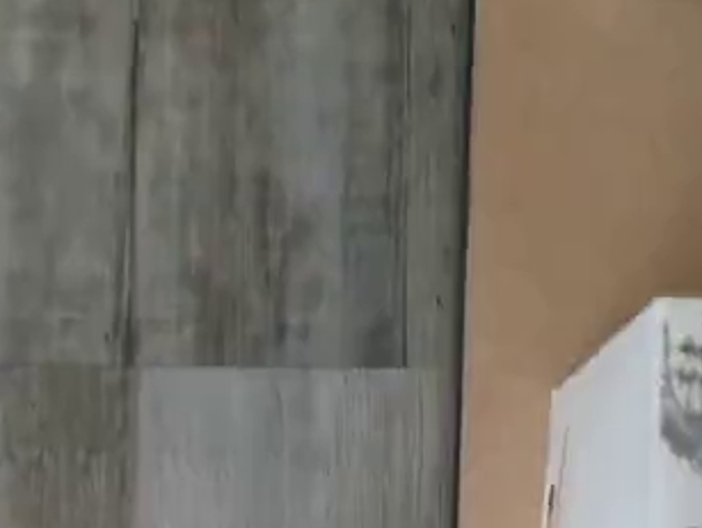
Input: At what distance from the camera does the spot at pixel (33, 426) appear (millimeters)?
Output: 430 millimeters
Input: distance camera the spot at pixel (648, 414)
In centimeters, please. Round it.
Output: 17 centimeters
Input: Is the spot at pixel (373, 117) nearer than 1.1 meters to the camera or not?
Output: yes
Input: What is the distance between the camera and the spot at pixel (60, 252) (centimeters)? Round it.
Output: 44 centimeters
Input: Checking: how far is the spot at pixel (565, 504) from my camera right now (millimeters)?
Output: 270 millimeters
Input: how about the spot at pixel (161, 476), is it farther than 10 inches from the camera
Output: yes
